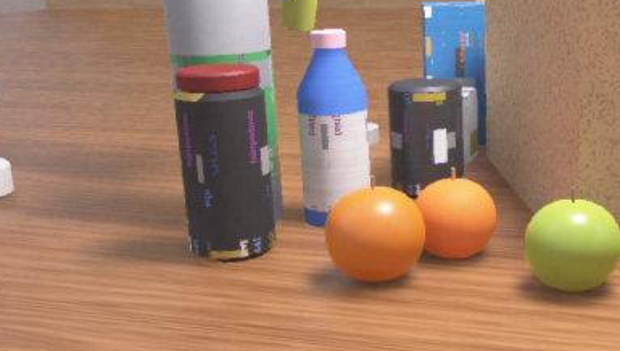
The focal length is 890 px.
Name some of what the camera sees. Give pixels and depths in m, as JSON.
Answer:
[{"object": "can", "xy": [424, 132], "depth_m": 0.847}, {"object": "jar", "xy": [224, 161], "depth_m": 0.697}, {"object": "bottle", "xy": [330, 128], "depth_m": 0.771}]

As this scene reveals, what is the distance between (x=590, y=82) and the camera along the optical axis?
24.65 inches

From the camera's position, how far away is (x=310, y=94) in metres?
0.772

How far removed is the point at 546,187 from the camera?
0.744m

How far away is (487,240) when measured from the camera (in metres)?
0.677

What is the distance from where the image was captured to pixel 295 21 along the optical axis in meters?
0.876

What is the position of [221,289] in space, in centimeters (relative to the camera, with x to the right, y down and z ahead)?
(-6.4, 8.3, 66.6)

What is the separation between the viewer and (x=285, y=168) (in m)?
1.031

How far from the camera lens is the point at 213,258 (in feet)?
2.357

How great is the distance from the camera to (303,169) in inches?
31.51
